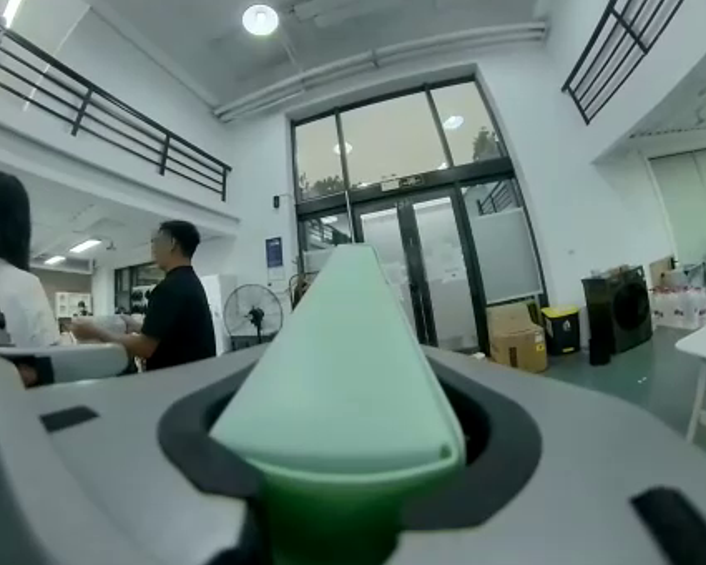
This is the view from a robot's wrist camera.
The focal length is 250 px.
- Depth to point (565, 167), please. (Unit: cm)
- 239.6cm.
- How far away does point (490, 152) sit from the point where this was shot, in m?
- 2.948m.
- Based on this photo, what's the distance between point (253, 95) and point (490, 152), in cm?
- 386.1cm.
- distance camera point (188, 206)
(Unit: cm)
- 292.0cm.
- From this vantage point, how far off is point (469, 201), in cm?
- 306.9cm.
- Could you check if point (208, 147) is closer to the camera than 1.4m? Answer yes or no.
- No.
